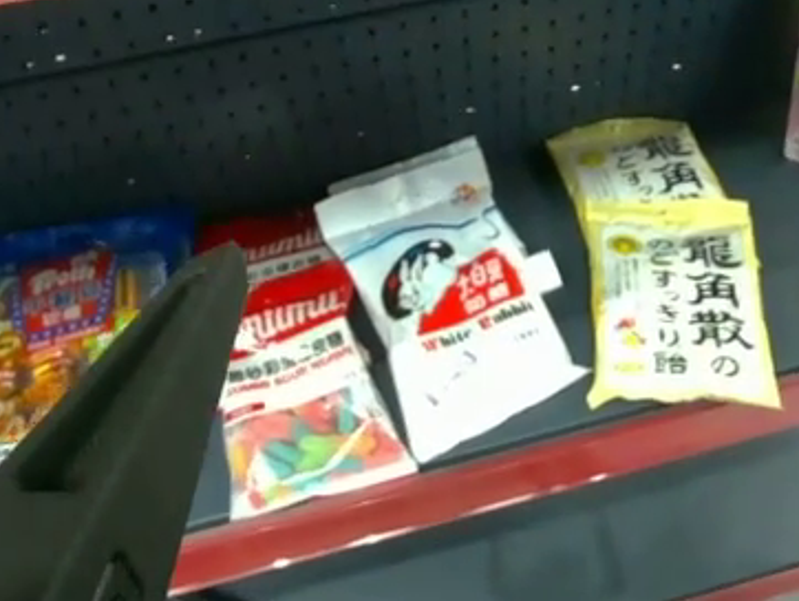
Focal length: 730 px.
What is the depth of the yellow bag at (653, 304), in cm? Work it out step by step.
Real size ≈ 12.5 cm
Opposite edges: (593, 305), (761, 303)
Size in the image = √((761 - 593)² + (305 - 303)²) = 168 px
Depth = focal length × real size / size in the image = 730 × 12.5 / 168 = 54.3 cm
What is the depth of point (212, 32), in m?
0.527
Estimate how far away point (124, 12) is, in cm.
50.2
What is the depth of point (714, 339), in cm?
52.7
